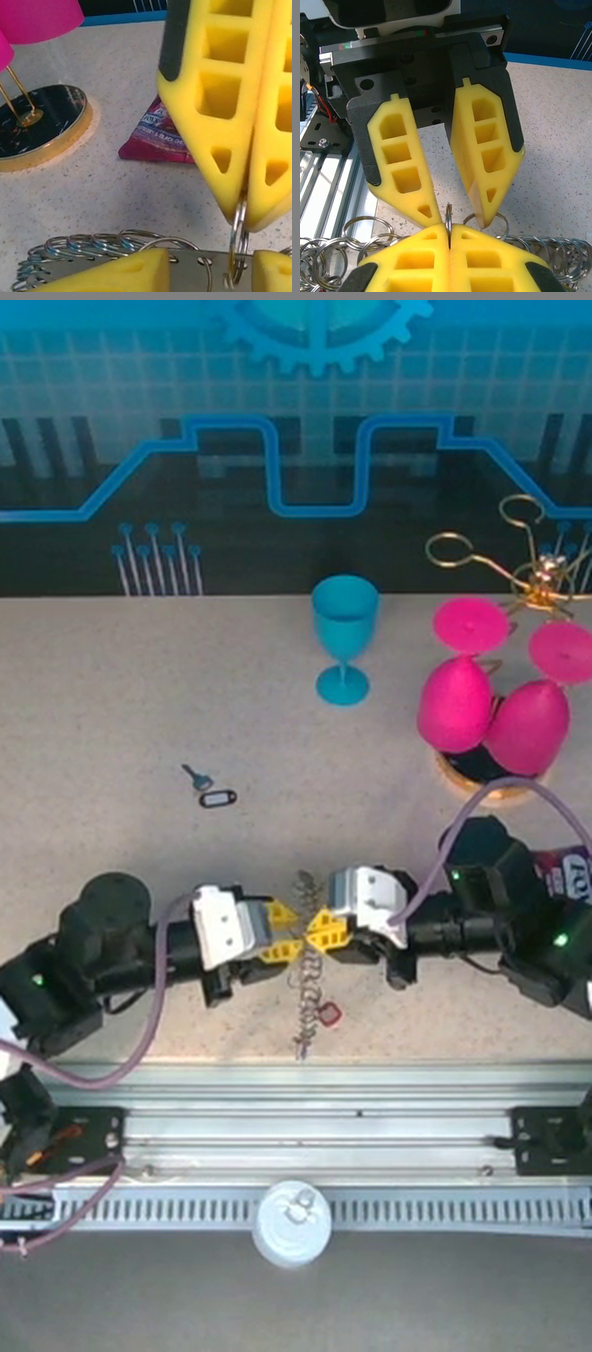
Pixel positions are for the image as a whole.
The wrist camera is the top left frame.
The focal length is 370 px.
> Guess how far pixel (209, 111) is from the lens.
0.093 m or so.
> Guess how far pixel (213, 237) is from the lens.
0.310 m or so.
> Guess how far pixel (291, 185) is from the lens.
0.076 m or so.
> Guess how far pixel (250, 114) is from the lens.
0.080 m or so.
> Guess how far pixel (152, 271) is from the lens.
0.079 m or so.
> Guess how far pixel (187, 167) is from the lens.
0.381 m or so.
